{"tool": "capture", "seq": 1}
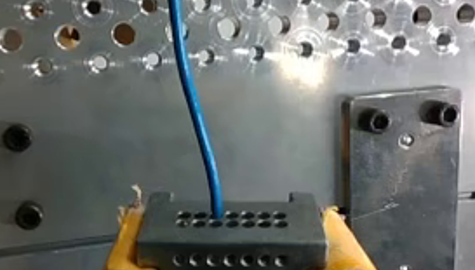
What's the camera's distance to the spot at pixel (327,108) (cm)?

21.8 cm.

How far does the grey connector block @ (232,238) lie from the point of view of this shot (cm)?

10.9 cm.

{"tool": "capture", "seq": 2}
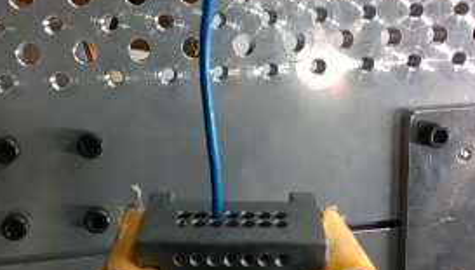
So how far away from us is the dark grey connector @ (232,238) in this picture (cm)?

11.0 cm.

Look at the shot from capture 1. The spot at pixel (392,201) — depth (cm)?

22.6 cm.

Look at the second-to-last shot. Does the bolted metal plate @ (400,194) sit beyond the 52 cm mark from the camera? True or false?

False.

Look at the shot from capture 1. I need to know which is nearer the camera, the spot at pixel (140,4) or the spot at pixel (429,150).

The spot at pixel (140,4).

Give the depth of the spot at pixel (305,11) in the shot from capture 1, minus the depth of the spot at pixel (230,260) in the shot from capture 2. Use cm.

9.8 cm.

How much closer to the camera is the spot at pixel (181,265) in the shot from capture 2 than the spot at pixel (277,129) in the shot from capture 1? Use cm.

10.5 cm.

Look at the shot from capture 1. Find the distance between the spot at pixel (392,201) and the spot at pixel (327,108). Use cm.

5.0 cm.

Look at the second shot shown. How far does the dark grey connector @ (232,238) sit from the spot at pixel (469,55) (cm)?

15.8 cm.

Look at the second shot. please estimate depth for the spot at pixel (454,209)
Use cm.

22.9 cm.

